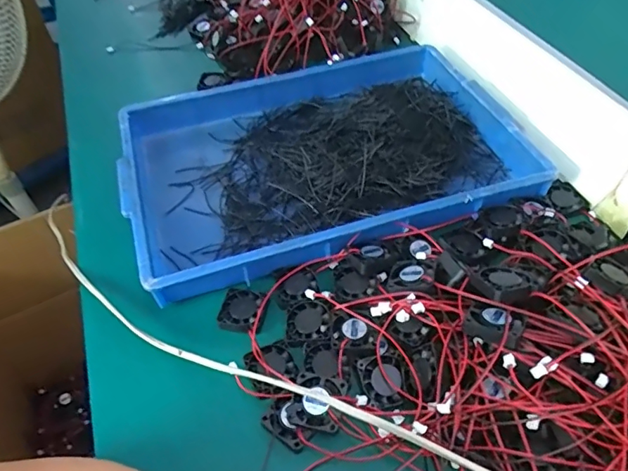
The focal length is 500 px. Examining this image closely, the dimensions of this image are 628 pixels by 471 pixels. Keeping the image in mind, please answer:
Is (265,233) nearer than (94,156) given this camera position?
Yes

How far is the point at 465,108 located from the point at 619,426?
0.41 meters

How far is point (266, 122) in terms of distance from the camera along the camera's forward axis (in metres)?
0.65

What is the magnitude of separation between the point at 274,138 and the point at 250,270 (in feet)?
0.72

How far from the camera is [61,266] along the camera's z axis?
2.988 ft

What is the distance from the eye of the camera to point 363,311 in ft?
1.42

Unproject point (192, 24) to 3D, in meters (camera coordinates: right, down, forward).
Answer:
(-0.215, -0.374, 0.887)

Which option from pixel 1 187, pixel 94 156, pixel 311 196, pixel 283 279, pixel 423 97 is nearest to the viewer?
pixel 283 279

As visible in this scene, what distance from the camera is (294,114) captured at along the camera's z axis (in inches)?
26.15

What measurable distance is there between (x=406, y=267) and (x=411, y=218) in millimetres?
63

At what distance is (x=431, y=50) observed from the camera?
2.231 feet

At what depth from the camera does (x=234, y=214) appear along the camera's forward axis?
1.761 ft

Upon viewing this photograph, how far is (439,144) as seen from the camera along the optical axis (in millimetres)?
573

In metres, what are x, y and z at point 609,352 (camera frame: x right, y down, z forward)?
(0.207, 0.082, 0.351)

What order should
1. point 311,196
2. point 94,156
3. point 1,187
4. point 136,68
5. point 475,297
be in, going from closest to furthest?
point 475,297 < point 311,196 < point 94,156 < point 136,68 < point 1,187

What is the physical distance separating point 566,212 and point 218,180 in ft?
1.26

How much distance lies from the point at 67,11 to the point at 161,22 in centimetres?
16.5

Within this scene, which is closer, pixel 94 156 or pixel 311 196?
pixel 311 196

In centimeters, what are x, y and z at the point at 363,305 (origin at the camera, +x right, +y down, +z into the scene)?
(4.3, 6.1, 43.6)

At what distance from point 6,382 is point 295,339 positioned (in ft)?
2.90

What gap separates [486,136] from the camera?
61.5 cm

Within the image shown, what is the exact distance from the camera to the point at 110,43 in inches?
33.85

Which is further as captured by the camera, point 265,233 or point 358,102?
point 358,102
